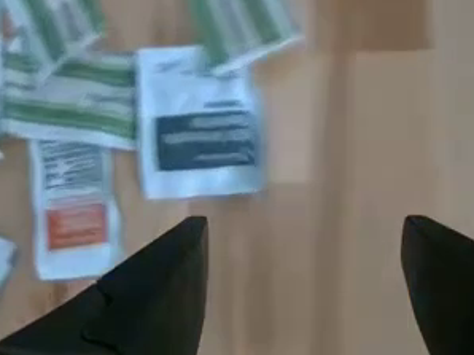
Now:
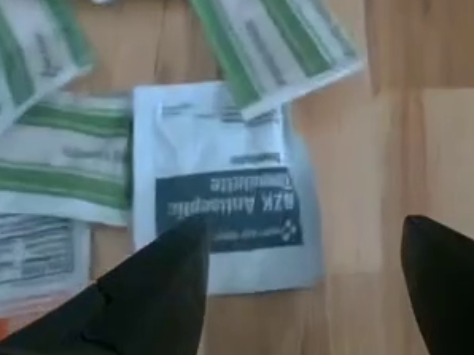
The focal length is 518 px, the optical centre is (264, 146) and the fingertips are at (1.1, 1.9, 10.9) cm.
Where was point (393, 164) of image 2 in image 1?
[323, 109]
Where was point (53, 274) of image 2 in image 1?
[87, 181]
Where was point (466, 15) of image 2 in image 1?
out of view
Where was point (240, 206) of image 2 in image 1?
[213, 137]
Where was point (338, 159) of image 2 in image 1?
[283, 105]
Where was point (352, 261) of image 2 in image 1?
[289, 175]
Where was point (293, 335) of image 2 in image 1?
[247, 225]
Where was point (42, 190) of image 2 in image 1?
[75, 124]
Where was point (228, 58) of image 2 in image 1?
[205, 26]
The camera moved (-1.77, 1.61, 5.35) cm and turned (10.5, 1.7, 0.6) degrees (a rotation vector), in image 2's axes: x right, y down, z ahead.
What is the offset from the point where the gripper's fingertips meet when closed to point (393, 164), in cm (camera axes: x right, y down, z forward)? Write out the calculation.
Same point in image 1: (323, 109)
Lens distortion: small
Corrected for the turn = (323, 109) rotated by (-10.5, -1.7, -0.6) degrees = (308, 204)
Parallax in x = 308 − 393 = -85 px
Pixels from centre = 308 − 264 = 44 px
Depth = (focal length × move right − pixels from centre × move ahead) ÷ parallax = (518 × (-1.77) − 44 × 5.35) ÷ (-85) = (-916.86 − 235.4) ÷ (-85) = -1152.26 ÷ (-85) = 13.6 cm
Right of the camera = (x − centre x) × depth ÷ focal length = (393 − 264) × 13.6 ÷ 518 = 3.4 cm
Down from the camera = (y − centre y) × depth ÷ focal length = (164 − 146) × 13.6 ÷ 518 = 0.5 cm
From the fingertips = (right, down, depth) − fingertips = (3.4, 0.5, 13.6) − (1.1, 1.9, 10.9) = (2.3, -1.4, 2.7) cm
If I closed now, would that point be between the fingertips? no
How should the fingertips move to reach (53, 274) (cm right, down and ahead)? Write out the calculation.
Same point in image 1: (87, 181)
Lens distortion: small
Corrected for the turn = (87, 181) rotated by (-10.5, -1.7, -0.6) degrees = (65, 282)
Parallax in x = 65 − 53 = 12 px
Pixels from centre = 65 − 264 = -199 px
Depth = (focal length × move right − pixels from centre × move ahead) ÷ parallax = (518 × (-1.77) − (-199) × 5.35) ÷ 12 = (-916.86 − (-1064.65)) ÷ 12 = 147.79 ÷ 12 = 12.3 cm
Right of the camera = (x − centre x) × depth ÷ focal length = (53 − 264) × 12.3 ÷ 518 = -5.0 cm
Down from the camera = (y − centre y) × depth ÷ focal length = (274 − 146) × 12.3 ÷ 518 = 3.0 cm
From the fingertips = (right, down, depth) − fingertips = (-5.0, 3.0, 12.3) − (1.1, 1.9, 10.9) = (-6.1, 1.1, 1.4) cm
If I closed now, would that point be between the fingertips? no
